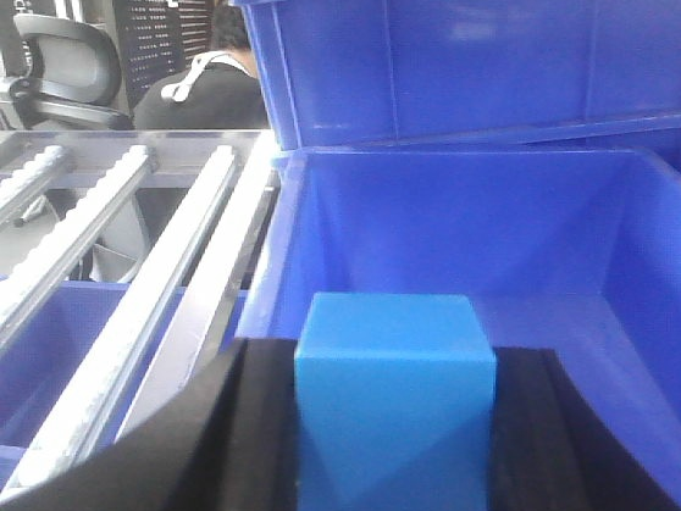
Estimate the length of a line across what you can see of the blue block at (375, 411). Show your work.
True size: about 3.2 cm
Endpoints: (300, 411), (491, 411)
Apparent size = 491 - 300 = 191 px
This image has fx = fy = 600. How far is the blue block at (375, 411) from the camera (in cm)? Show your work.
Depth = focal length * true size / apparent size = 600 * 3.2 / 191 = 10.1 cm
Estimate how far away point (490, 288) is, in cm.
65.0
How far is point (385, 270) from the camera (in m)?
0.64
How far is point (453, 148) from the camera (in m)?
0.59
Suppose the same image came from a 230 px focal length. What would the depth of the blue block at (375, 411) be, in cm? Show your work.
Depth = focal length * true size / apparent size = 230 * 3.2 / 191 = 3.9 cm
